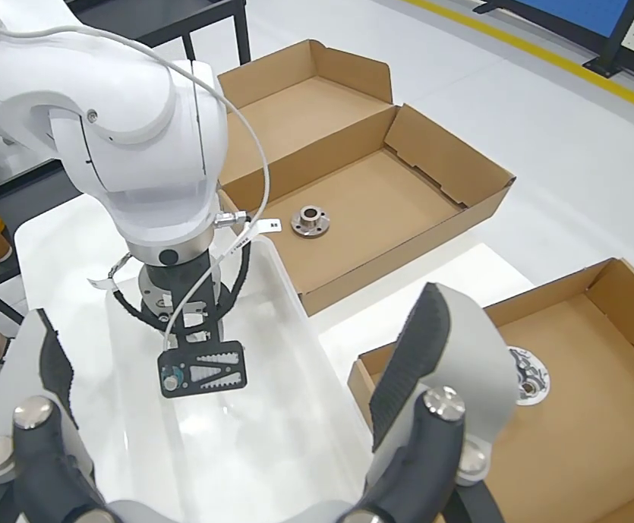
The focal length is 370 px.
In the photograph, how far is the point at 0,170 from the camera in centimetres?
142.1

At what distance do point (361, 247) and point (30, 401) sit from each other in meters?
0.470

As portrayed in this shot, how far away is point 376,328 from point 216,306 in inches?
8.84

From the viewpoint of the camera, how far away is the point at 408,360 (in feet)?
0.308

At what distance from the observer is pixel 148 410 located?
385mm

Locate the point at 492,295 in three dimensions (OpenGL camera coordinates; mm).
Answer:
(207, -44, -483)

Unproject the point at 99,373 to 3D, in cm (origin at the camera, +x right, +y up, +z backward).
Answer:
(-26.4, -14.0, -40.3)

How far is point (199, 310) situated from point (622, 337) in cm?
46.3

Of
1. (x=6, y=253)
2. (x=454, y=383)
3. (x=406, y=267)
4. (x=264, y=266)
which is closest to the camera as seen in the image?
(x=454, y=383)

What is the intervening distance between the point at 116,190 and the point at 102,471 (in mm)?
313

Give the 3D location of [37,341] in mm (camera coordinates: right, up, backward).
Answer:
(-71, -21, -82)

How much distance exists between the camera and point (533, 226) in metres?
1.240

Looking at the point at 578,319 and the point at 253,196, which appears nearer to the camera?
the point at 578,319

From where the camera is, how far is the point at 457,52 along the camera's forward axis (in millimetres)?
1757

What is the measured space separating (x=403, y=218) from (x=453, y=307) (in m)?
0.468

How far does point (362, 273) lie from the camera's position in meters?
0.457

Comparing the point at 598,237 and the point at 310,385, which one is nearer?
the point at 310,385

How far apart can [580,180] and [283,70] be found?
1.138 meters

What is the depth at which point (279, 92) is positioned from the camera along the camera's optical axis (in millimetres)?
675

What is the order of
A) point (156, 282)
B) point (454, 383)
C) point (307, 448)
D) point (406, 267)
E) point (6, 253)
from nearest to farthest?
point (454, 383), point (156, 282), point (307, 448), point (406, 267), point (6, 253)

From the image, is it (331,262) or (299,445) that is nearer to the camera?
(299,445)

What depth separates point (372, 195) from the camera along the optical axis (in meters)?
0.573

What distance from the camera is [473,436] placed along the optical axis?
84 millimetres
